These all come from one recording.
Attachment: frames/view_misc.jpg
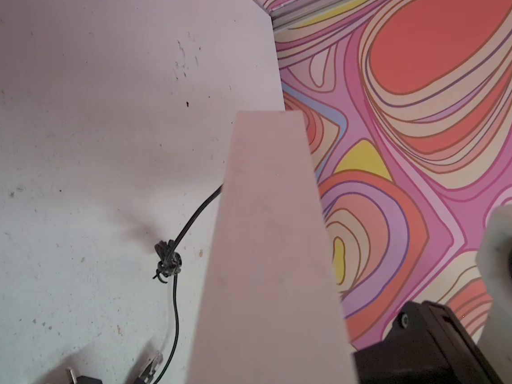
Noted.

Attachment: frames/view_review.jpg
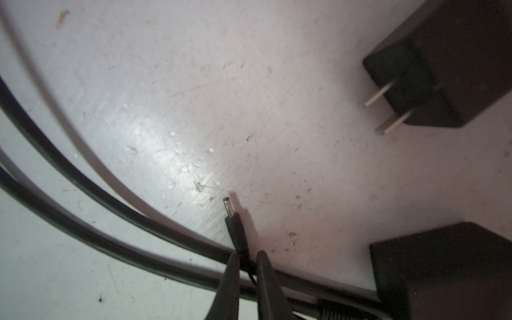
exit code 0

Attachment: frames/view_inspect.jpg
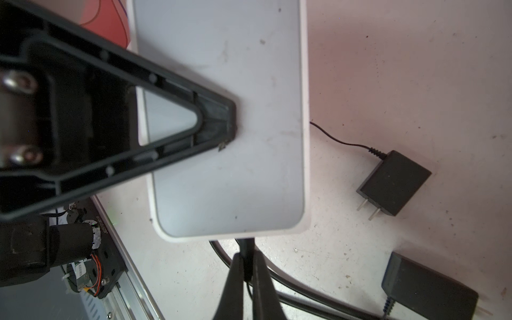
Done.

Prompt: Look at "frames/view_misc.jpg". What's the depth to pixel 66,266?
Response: 8.8 in

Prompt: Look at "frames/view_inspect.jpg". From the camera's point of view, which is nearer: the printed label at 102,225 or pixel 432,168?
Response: Pixel 432,168

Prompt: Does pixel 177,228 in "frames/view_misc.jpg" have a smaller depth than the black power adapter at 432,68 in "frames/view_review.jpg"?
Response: Nope

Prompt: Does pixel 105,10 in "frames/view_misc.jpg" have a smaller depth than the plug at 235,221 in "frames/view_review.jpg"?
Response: Nope

